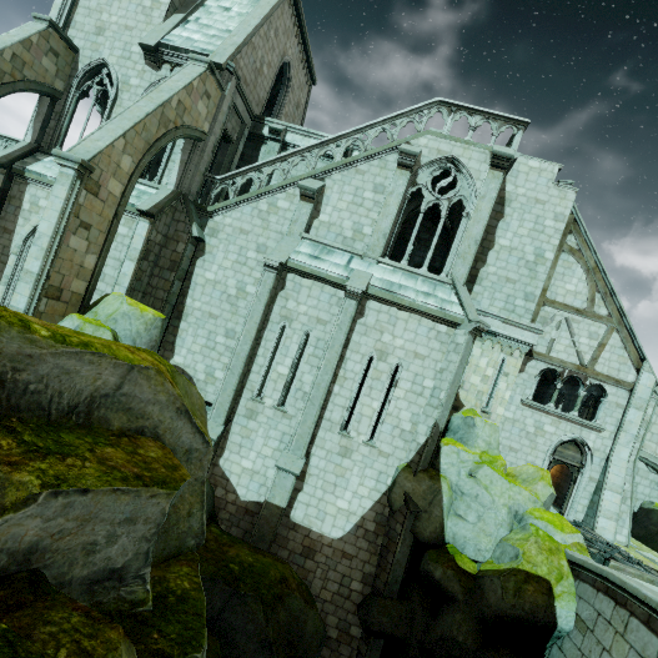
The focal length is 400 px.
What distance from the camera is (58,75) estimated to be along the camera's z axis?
17.1m

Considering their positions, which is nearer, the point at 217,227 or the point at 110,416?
the point at 110,416

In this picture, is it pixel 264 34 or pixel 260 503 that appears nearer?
pixel 260 503

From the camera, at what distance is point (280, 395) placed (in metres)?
14.4

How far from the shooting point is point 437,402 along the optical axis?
1348 cm

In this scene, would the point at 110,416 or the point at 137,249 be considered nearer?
the point at 110,416

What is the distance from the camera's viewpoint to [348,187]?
16.2 metres

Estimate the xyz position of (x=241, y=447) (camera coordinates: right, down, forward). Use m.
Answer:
(-3.21, 4.37, 14.25)

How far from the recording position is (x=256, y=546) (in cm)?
1282

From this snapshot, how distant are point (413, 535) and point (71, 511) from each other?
11.3 m

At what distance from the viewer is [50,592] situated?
3728 millimetres

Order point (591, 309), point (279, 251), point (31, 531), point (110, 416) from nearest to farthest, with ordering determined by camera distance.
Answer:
point (31, 531) < point (110, 416) < point (279, 251) < point (591, 309)

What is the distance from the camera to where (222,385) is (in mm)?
14156

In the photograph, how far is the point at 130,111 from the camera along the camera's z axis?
13.0m

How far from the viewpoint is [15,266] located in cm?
1589

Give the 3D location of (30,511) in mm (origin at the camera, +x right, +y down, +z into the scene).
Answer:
(-3127, 1915, 3978)

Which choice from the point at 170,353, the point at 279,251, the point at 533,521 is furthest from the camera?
the point at 170,353

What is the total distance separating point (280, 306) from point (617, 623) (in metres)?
12.5

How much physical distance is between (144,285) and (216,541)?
32.3 ft

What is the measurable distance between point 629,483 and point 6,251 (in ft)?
89.1

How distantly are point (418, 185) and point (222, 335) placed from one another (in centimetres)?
963

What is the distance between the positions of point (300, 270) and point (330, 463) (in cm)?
705

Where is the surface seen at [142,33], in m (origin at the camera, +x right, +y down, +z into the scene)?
(-7.76, -12.22, 17.37)
